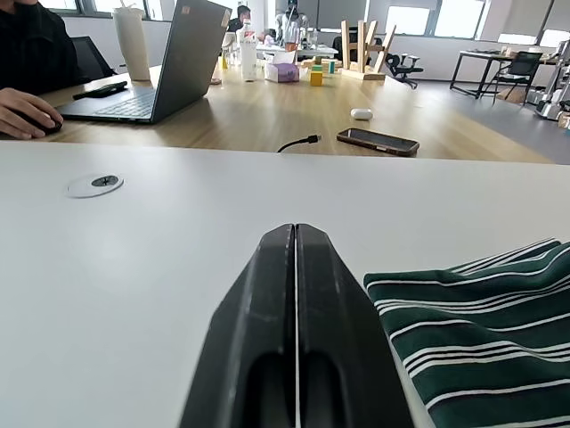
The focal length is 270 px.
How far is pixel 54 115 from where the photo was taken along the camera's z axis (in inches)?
20.12

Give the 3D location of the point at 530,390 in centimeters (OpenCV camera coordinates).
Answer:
(13.3, 9.1, 14.6)

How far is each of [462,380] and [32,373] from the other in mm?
244

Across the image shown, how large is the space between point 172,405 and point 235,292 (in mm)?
124

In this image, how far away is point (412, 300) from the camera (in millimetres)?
196

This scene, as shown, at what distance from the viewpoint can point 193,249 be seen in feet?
0.811

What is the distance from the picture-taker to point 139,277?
0.709ft

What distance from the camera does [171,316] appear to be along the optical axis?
18.9 centimetres

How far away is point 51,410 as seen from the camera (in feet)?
0.454

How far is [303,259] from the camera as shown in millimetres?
72

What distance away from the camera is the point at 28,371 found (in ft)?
0.503

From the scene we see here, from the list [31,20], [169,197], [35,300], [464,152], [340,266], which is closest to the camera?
[340,266]

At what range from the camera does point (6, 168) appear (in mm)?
354

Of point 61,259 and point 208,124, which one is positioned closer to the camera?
point 61,259

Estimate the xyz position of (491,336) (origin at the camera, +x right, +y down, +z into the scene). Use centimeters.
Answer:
(13.0, 7.1, 17.2)

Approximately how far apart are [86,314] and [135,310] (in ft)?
0.104

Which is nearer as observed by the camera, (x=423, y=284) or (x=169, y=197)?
(x=423, y=284)

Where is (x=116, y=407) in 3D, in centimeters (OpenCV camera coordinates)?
(-9.1, 9.6, 14.2)

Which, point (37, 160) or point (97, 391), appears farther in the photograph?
point (37, 160)

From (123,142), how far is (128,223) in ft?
0.918

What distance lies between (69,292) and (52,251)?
0.060 metres

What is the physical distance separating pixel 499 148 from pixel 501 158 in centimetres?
6.1

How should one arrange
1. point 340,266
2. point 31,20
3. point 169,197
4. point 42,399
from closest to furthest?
point 340,266
point 42,399
point 169,197
point 31,20
